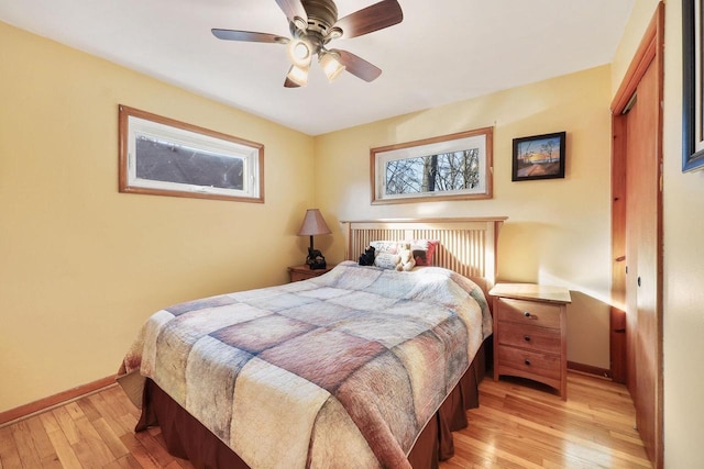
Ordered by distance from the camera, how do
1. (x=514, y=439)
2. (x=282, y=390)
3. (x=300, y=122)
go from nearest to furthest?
(x=282, y=390) → (x=514, y=439) → (x=300, y=122)

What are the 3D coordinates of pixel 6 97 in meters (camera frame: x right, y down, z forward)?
(-2.14, -0.85, 1.76)

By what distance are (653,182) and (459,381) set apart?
1.38 metres

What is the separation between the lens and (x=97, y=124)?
211 cm

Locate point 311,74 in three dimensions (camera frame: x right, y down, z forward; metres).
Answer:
(-0.33, -1.31, 2.31)

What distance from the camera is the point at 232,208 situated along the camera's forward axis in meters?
2.96

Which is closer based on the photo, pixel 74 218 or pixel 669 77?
pixel 669 77

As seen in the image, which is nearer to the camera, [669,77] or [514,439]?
[669,77]

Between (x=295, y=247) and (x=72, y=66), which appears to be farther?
(x=295, y=247)

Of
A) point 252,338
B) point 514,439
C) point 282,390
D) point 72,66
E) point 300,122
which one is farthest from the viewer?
point 300,122

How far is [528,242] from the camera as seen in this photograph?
2441 millimetres

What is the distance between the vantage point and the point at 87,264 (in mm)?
2074

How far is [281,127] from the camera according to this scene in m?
3.45

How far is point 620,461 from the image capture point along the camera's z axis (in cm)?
142

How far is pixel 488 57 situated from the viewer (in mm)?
2070

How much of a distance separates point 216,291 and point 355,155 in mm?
2184

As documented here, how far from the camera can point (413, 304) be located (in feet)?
6.26

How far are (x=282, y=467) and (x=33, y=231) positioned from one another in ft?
7.34

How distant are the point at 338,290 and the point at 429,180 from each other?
1.52m

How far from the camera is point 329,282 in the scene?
2.62 meters

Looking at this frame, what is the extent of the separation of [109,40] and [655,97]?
3186 mm

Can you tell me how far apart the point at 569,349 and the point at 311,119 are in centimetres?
332

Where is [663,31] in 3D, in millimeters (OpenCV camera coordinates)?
(1289, -841, 1174)
